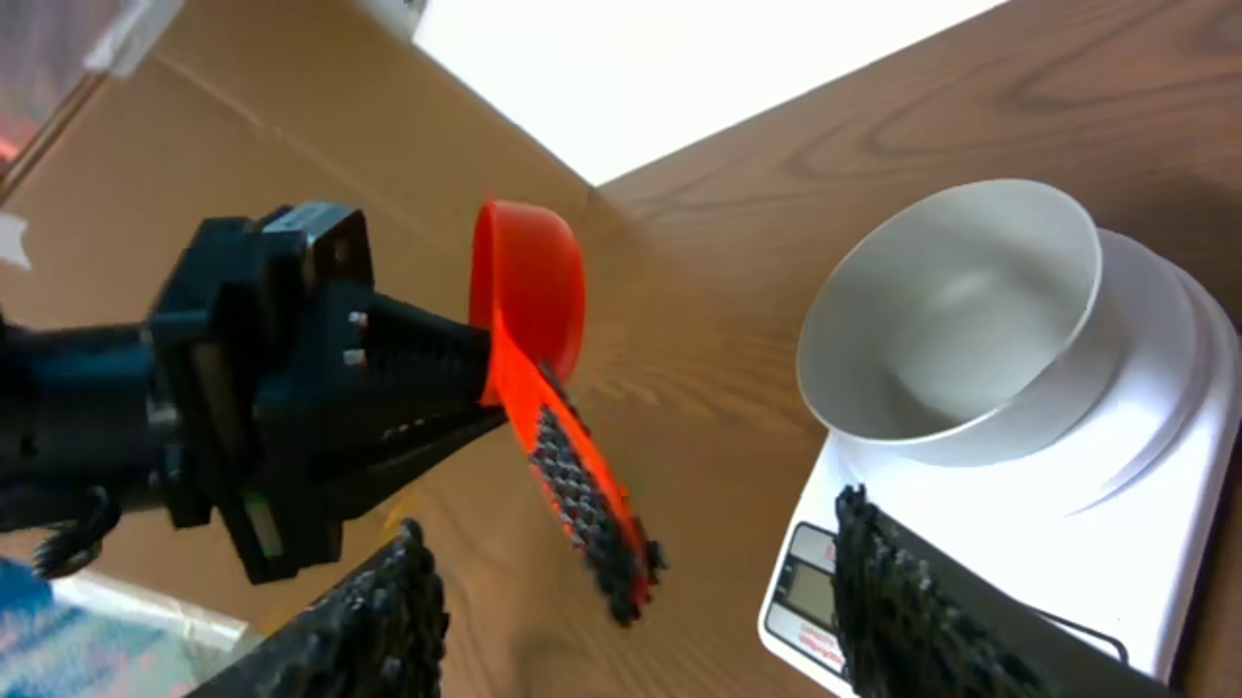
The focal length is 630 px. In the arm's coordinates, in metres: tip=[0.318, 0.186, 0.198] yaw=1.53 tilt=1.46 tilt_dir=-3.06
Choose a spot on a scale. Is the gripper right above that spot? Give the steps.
Scale: pixel (1076, 522)
Going straight down, the gripper lands at: (615, 578)
Offset right in the image: about 0.040 m
Offset up in the image: about 0.087 m
Image right, in the arm's axes = (cos(yaw), sin(yaw)) = (cos(1.53), sin(1.53)) = (0.041, 0.999)
Image up, in the arm's axes = (-sin(yaw), cos(yaw)) = (-0.999, 0.041)
Move = offset right * image right + offset up * image up = 0.040 * (0.041, 0.999) + 0.087 * (-0.999, 0.041) = (-0.085, 0.044) m
Goal = tip + move = (0.318, 0.186) + (-0.085, 0.044) = (0.233, 0.230) m
Distance to move = sqrt((-0.085)^2 + 0.044^2) = 0.096 m
Lined up (within 0.02 m)? 0.096 >= 0.02, so no
